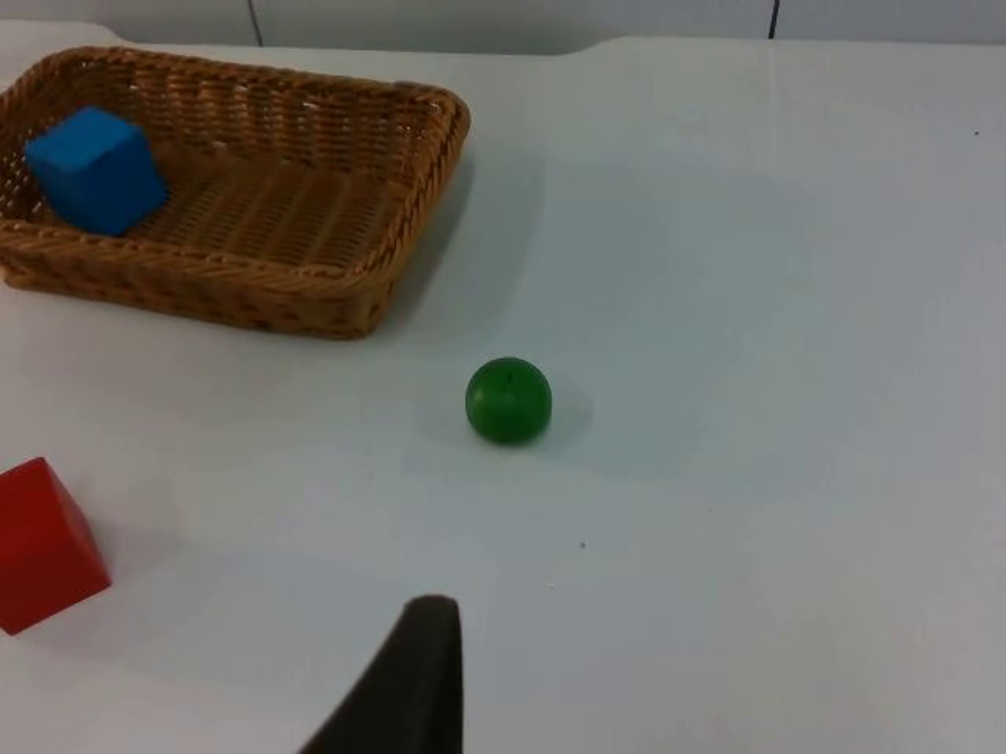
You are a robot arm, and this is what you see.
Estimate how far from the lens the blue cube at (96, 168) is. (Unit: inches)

Close to 21.6 in.

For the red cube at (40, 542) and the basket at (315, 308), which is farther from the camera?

The basket.

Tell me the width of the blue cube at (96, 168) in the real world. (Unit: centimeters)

My estimate is 6.8 cm.

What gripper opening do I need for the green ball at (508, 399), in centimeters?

4.2 cm wide.

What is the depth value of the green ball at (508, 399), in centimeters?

The camera is 45.6 cm from the green ball at (508, 399).

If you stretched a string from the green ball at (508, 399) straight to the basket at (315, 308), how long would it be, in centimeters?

It comes to 12.2 cm.

